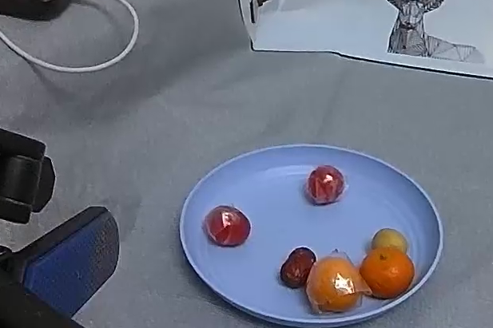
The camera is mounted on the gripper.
If a lidar swept both from the same distance, which of the blue plate @ [263, 182] or the orange @ [387, 269] would it hit with fewer beams?
[A] the blue plate
[B] the orange
B

If the orange @ [387, 269] and the blue plate @ [263, 182] were each laid flat in a case, which would need the shorter case, the orange @ [387, 269] or the blue plate @ [263, 182]?
[A] the orange
[B] the blue plate
A

